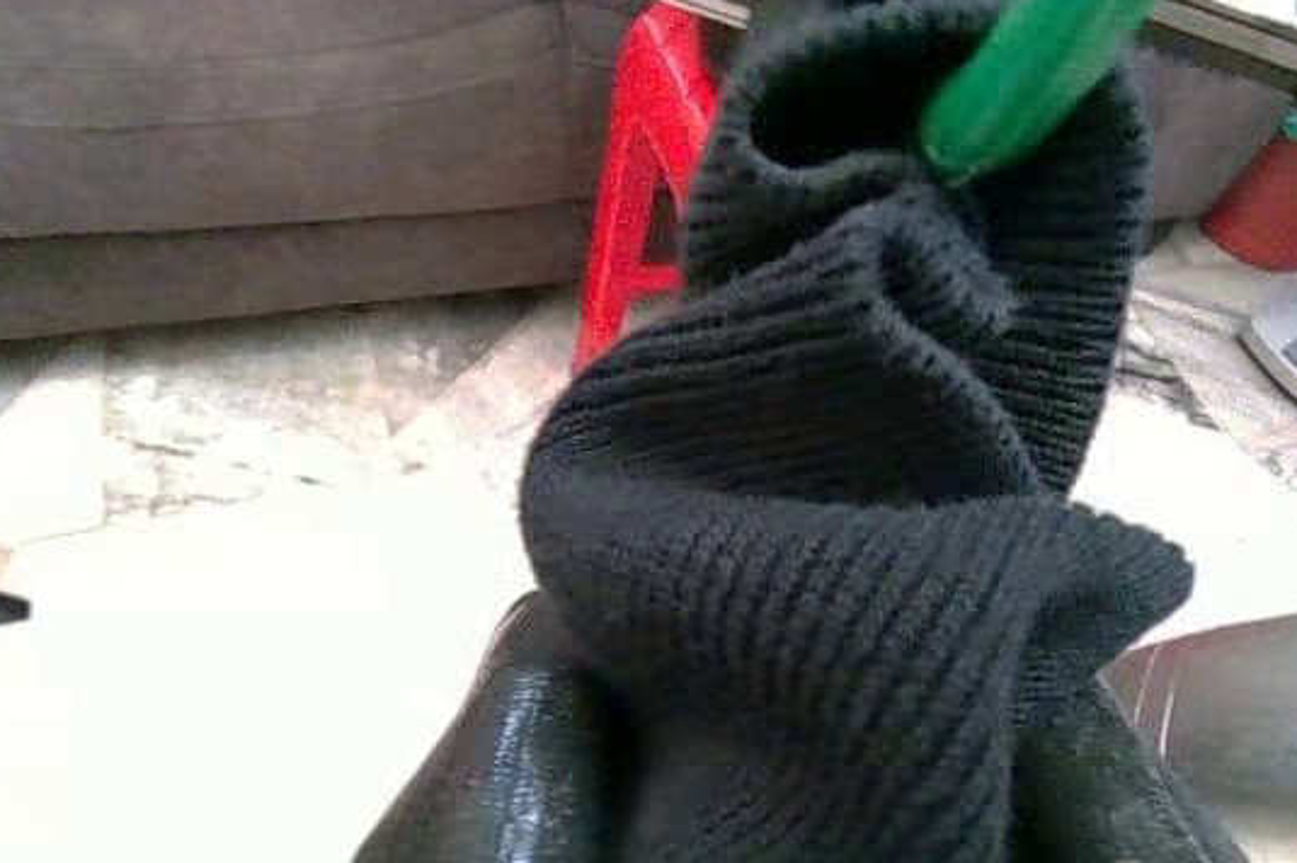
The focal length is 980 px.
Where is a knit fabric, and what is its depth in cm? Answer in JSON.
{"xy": [803, 529], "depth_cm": 6.0}
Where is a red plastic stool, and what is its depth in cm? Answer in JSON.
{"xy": [665, 86], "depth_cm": 75.6}
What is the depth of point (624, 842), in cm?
6.2
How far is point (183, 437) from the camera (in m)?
0.981
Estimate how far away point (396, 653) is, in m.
0.883
